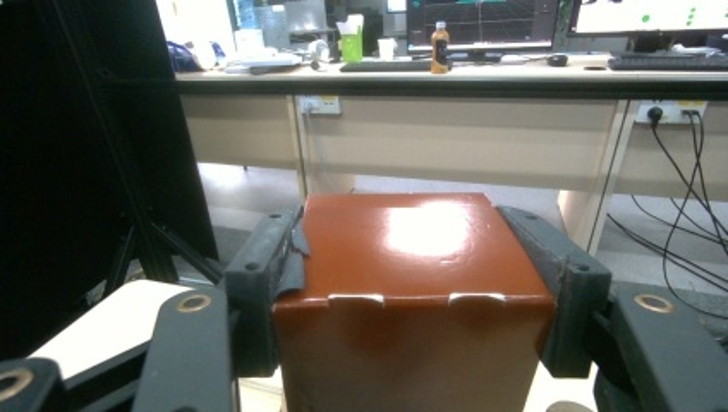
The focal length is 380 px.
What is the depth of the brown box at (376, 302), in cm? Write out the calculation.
Physical size: about 5.7 cm
Edges: (277, 302), (553, 302)
Size in the image = 553 - 277 = 276 px
Depth = focal length * physical size / size in the image = 380 * 5.7 / 276 = 7.8 cm
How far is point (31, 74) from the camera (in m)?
1.009
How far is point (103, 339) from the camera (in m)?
0.415
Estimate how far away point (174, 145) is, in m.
1.237
